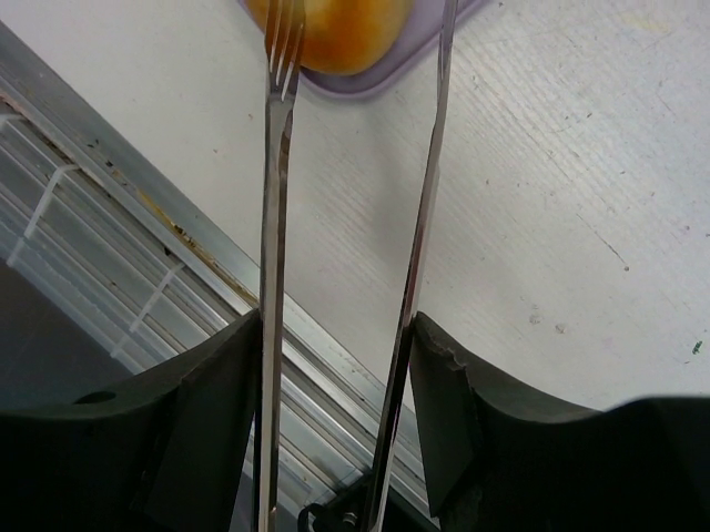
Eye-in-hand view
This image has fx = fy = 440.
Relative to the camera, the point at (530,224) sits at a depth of 24.0 centimeters.
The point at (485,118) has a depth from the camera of 22.9 centimeters.
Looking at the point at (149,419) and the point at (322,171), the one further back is the point at (322,171).
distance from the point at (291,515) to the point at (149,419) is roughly 32.1 centimeters
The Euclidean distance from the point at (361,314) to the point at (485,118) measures 13.5 centimeters.
